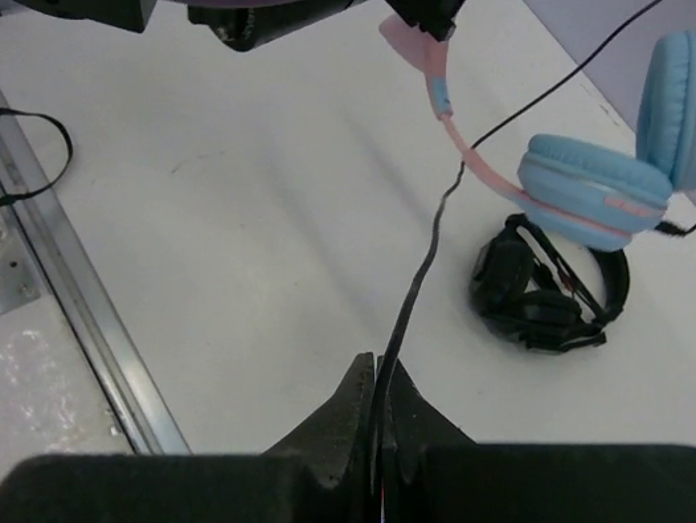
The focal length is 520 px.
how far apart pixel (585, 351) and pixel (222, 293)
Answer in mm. Around 401 mm.
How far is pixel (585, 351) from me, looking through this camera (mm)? Close to 569 mm.
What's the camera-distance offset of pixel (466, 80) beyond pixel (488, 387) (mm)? Around 165 mm deeper.
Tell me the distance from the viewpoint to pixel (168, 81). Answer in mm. I'd say 617 mm.
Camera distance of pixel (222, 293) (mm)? 528 mm, roughly.
